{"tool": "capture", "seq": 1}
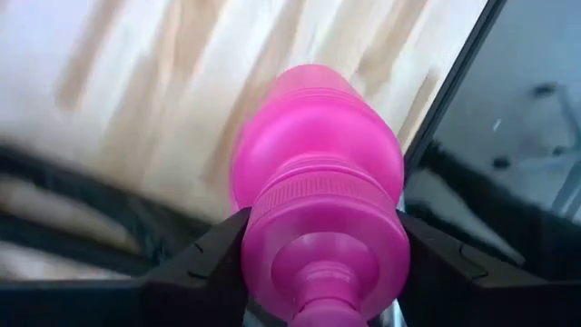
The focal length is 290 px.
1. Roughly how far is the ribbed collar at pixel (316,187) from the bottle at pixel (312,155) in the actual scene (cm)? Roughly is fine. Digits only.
2
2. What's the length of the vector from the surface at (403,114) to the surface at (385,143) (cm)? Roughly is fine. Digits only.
23
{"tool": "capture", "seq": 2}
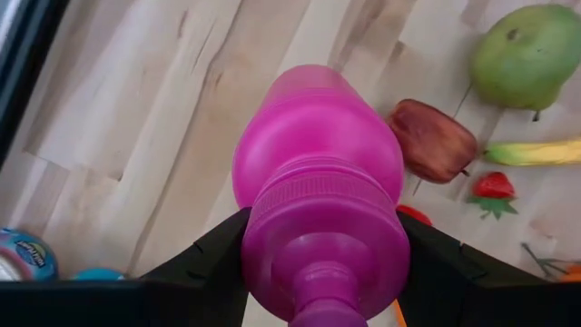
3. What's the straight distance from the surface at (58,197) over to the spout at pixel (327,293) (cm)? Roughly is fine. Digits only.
30
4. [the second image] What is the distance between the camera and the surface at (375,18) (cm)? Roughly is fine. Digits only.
27
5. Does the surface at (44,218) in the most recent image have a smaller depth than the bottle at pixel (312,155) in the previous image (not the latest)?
No
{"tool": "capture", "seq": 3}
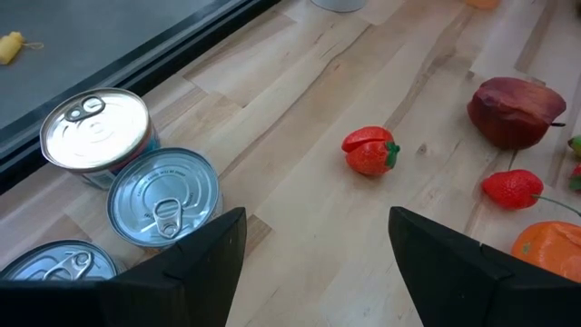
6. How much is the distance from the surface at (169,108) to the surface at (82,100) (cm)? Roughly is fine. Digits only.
8
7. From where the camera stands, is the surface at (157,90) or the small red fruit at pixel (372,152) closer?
small red fruit at pixel (372,152)
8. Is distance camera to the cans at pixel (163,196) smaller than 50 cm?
Yes
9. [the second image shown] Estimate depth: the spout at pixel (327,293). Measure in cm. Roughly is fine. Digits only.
7
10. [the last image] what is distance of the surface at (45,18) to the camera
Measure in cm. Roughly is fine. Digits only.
55
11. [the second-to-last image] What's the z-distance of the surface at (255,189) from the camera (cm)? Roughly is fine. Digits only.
11
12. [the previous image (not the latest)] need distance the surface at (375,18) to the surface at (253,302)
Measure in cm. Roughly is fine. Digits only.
30
